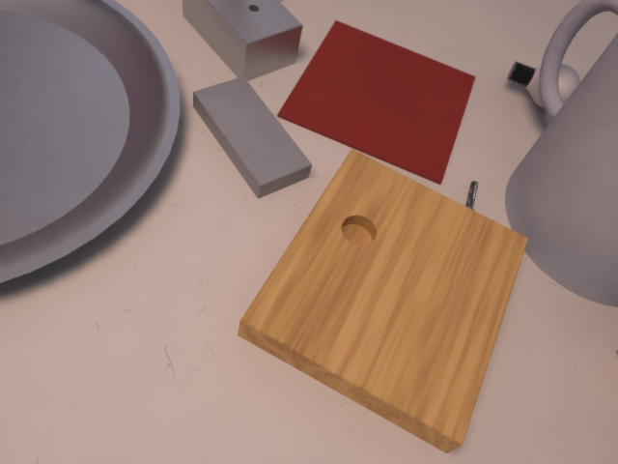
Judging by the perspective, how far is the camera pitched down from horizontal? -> approx. 55°
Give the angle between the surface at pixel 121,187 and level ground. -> approx. 27°
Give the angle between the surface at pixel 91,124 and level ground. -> approx. 0°
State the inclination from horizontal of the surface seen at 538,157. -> approx. 89°
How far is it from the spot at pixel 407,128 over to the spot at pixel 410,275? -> approx. 10 cm
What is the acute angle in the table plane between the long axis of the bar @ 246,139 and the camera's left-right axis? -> approx. 56°
